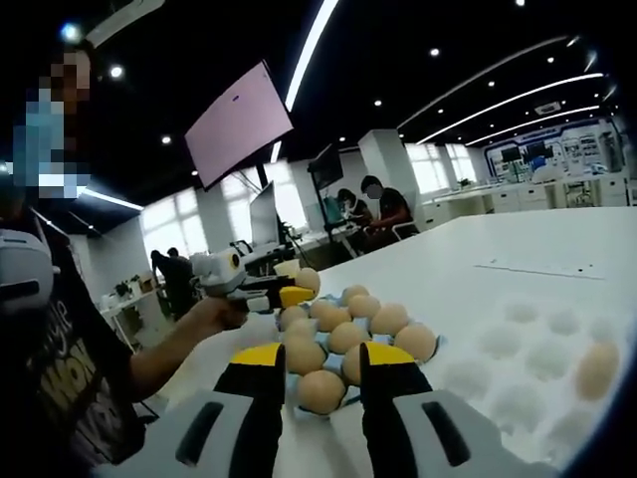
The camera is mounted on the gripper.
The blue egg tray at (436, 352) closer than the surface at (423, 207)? Yes.
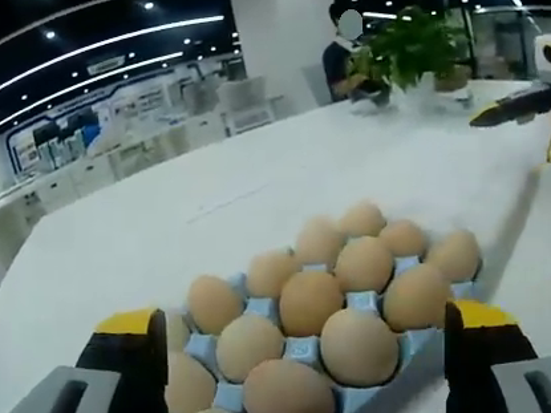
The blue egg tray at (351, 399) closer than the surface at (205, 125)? Yes.
